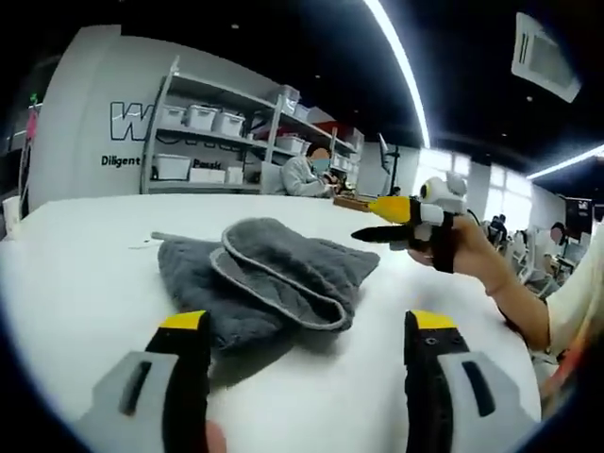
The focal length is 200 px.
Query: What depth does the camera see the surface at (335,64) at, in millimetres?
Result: 2259 mm.
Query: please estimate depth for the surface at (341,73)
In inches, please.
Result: 98.4 in.
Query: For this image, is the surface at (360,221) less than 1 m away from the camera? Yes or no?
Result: Yes.
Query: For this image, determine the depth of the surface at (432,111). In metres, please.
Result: 2.948 m.
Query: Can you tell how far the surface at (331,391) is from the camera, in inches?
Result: 4.1 in.
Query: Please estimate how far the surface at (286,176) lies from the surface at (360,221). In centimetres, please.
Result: 99.6 cm.
